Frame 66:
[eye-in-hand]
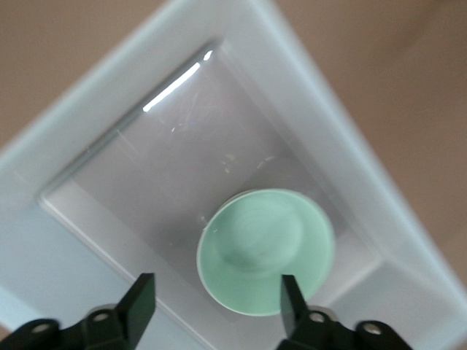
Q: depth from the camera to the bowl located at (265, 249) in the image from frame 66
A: about 11.3 inches
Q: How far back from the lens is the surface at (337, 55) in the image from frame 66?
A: about 10.0 inches
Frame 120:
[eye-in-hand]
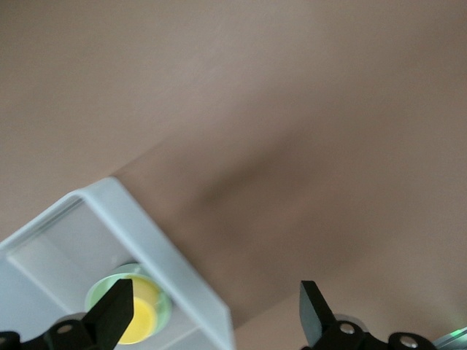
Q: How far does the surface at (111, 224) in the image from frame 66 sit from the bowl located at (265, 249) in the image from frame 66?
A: about 6.0 inches
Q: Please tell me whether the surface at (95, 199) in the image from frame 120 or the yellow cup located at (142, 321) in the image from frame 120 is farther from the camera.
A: the yellow cup located at (142, 321) in the image from frame 120
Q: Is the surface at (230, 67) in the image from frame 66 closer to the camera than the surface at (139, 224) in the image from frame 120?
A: yes
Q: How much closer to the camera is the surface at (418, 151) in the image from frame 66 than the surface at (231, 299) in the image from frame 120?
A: 7.9 inches
